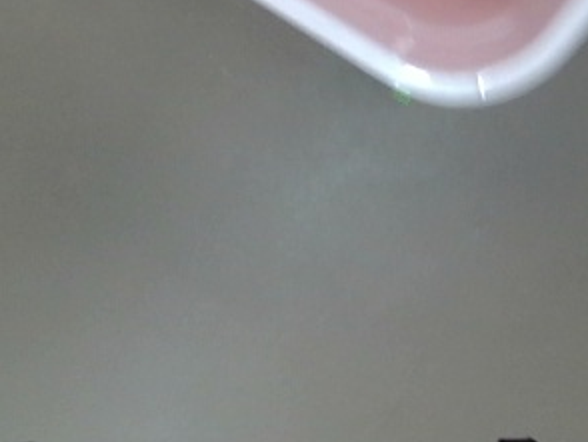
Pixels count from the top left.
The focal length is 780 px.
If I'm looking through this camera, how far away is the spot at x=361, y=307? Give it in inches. about 23.7 in
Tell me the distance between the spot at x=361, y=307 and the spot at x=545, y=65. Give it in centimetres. about 30.4 cm
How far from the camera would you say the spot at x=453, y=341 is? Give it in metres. about 0.603 m
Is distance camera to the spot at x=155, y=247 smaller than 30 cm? no
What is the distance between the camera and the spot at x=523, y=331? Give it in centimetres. about 58.6 cm
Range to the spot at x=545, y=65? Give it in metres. about 0.337 m
